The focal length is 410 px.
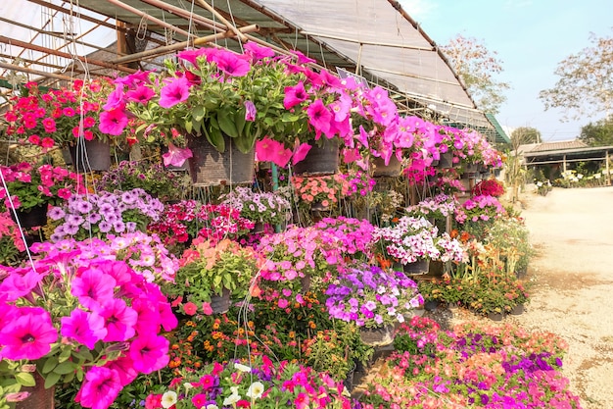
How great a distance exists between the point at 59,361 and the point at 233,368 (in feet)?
3.45

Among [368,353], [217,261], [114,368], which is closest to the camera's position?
[114,368]

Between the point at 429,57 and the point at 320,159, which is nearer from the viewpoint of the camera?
the point at 320,159

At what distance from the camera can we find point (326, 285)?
8.86ft

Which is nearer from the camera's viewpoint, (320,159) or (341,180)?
(320,159)

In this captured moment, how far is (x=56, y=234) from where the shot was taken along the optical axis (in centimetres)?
160

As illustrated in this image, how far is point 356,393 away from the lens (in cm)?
257

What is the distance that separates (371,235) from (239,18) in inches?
75.8

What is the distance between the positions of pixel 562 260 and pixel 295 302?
5.61 metres

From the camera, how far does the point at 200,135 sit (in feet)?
3.53

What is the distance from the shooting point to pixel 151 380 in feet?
5.97

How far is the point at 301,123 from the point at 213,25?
0.50 meters

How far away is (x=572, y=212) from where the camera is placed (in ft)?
38.9

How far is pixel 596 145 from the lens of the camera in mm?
22734

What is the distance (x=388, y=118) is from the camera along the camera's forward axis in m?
1.35

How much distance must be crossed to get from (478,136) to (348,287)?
2.25m

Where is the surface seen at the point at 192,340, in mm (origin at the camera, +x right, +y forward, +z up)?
(-606, 2203, -723)

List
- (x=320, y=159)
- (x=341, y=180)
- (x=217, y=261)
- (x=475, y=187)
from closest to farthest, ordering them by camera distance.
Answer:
(x=320, y=159)
(x=217, y=261)
(x=341, y=180)
(x=475, y=187)

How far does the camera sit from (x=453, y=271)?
16.4 ft

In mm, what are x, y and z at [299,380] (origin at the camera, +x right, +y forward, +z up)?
(-27, 1551, -656)

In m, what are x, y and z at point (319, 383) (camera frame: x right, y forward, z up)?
(0.05, 1.71, -0.73)

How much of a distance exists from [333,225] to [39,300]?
2348 mm

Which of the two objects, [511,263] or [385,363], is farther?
[511,263]
